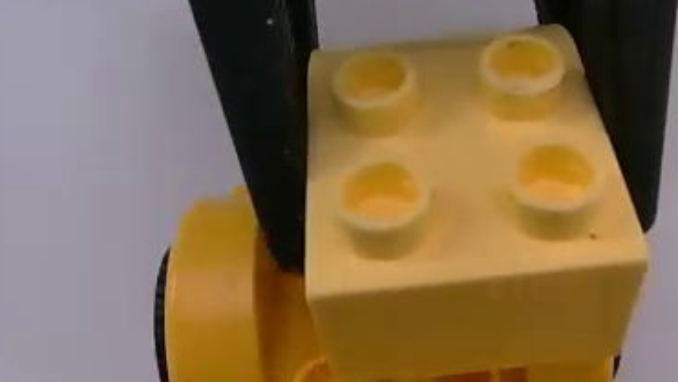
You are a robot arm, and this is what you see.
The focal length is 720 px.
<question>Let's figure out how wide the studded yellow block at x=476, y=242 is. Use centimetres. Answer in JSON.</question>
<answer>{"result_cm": 3.2}</answer>
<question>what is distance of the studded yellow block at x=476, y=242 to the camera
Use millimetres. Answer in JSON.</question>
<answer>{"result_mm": 71}</answer>
